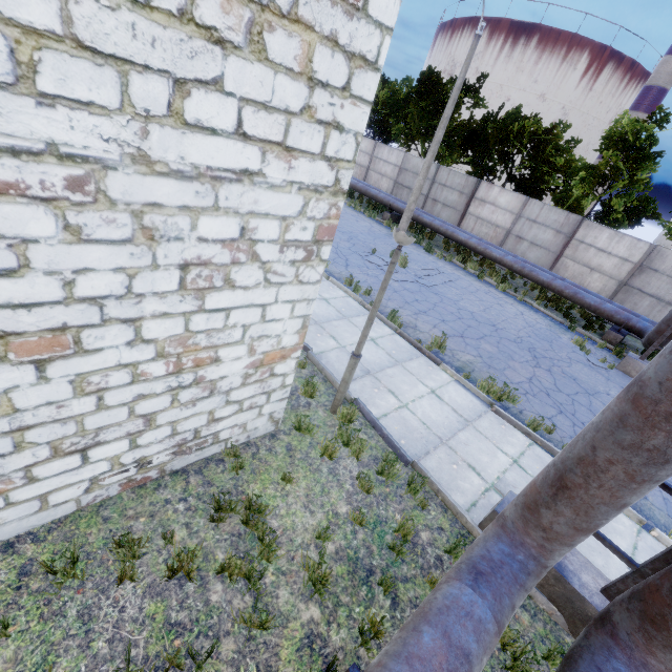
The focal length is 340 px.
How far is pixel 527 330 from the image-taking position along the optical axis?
1220cm

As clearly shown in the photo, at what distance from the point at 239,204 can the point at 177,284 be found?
87cm

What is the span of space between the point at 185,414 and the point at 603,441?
4.03 meters

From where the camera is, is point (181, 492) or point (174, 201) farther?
point (181, 492)

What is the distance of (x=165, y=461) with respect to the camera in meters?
4.13

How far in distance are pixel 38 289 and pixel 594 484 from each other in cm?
439

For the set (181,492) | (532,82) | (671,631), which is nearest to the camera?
(671,631)

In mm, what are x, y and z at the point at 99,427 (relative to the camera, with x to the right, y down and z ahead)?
(-2287, 888, 3246)

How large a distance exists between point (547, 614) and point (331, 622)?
2.82 meters

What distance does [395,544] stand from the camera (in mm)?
4191

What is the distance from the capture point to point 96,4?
5.69 ft

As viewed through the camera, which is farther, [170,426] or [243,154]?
[170,426]

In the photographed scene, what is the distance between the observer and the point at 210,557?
3691 mm

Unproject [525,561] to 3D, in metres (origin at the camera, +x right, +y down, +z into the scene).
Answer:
(1.76, 2.09, 3.12)

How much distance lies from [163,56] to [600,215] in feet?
72.7

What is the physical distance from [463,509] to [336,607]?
2.46 metres

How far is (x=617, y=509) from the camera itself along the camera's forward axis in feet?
8.87

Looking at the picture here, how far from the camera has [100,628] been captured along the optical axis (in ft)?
9.87

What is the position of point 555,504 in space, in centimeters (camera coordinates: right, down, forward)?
(193, 148, 294)

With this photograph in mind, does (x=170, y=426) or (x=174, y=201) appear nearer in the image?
(x=174, y=201)

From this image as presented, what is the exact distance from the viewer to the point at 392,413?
254 inches

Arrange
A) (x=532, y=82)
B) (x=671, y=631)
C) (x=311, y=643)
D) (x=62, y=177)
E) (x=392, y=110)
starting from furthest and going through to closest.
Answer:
(x=532, y=82) → (x=392, y=110) → (x=311, y=643) → (x=671, y=631) → (x=62, y=177)

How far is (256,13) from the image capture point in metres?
2.16
